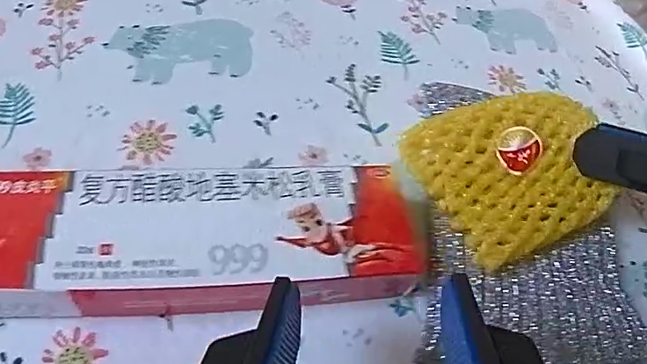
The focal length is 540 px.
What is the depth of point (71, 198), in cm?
14.0
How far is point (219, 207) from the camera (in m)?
0.152
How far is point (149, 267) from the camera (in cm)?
13.6
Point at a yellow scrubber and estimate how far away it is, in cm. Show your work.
Pixel: (512, 203)
Edges: (481, 102), (548, 244)
Size in the image = sqrt((548 - 481)^2 + (244 - 102)^2) = 157 px
Actual size: about 5.8 cm
Distance = focal length * actual size / size in the image = 540 * 5.8 / 157 = 19.9 cm
